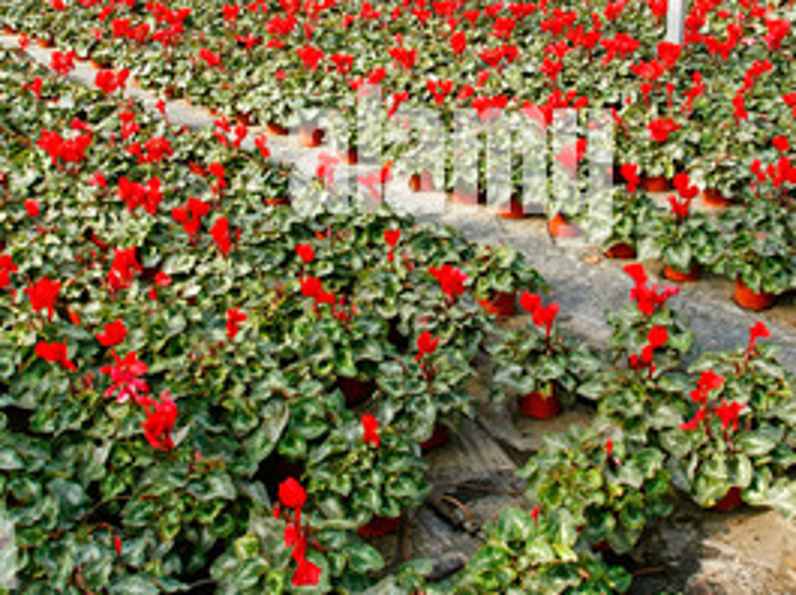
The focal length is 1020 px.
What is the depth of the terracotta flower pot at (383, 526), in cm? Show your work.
Edge pixels: (358, 530), (403, 518)
Real size: about 14.0 cm
Size in pixels = sqrt((403 - 358)^2 + (530 - 518)^2) = 47 px
Distance = focal length * real size / size in pixels = 1020 * 14.0 / 47 = 303.8 cm
